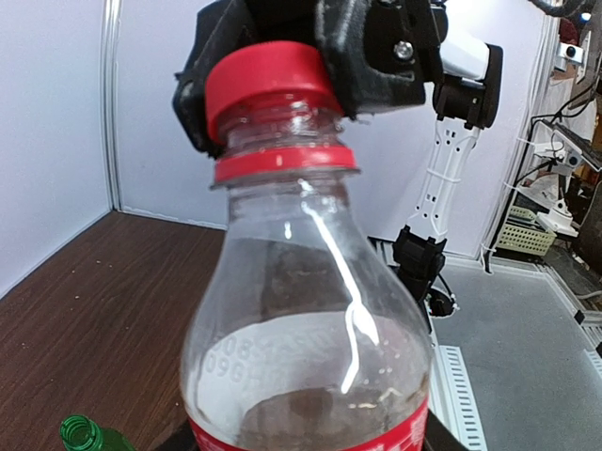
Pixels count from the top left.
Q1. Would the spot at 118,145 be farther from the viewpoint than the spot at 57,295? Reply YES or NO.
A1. YES.

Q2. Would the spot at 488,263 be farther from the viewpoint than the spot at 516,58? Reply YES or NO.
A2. YES.

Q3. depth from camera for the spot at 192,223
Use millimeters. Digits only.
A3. 747

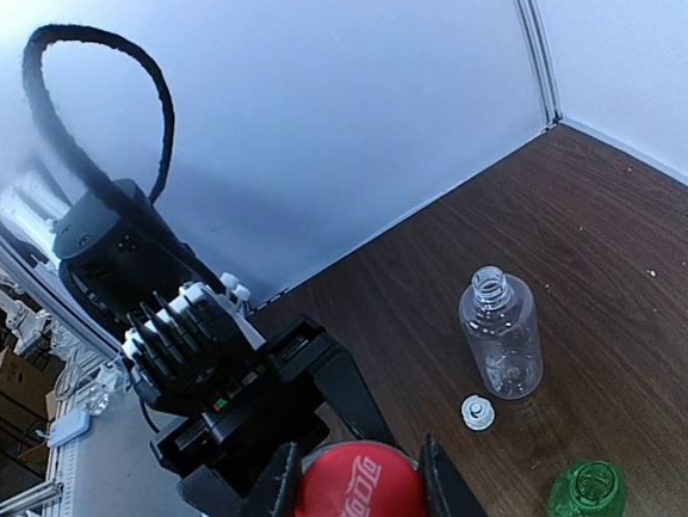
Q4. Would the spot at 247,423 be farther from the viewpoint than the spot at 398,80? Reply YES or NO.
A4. NO.

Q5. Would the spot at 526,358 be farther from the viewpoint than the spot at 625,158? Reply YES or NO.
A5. NO.

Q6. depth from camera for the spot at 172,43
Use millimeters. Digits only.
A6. 472

